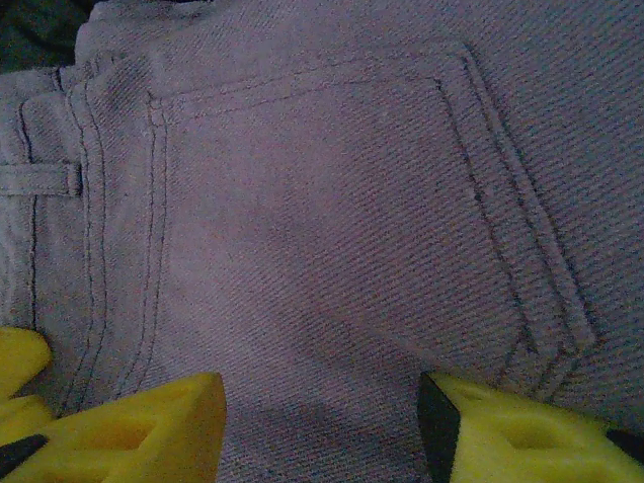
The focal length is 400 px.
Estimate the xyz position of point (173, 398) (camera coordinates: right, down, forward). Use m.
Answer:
(-0.029, 0.031, 0.077)

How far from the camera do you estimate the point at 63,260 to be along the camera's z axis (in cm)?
16.3

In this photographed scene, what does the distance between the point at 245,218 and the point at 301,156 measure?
2.4cm

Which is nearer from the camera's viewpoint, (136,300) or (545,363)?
(545,363)

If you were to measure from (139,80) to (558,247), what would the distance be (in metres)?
0.14

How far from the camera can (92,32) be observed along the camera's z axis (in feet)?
0.53

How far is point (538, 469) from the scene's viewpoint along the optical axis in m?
0.06

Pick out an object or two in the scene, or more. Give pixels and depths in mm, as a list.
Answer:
- back pocket [323, 202]: 97 mm

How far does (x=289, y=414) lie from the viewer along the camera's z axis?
10.5 cm

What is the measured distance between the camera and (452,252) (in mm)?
83

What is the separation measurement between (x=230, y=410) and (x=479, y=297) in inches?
2.97

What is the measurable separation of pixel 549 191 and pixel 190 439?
0.260 ft

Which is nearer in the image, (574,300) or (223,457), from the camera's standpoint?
(574,300)

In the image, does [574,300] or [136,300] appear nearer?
[574,300]

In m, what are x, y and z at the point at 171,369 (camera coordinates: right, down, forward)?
(-0.048, 0.041, 0.126)

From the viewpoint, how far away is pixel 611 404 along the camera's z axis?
0.07 metres

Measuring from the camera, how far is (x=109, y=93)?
14.5 centimetres

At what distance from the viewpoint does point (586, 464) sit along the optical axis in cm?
5.7
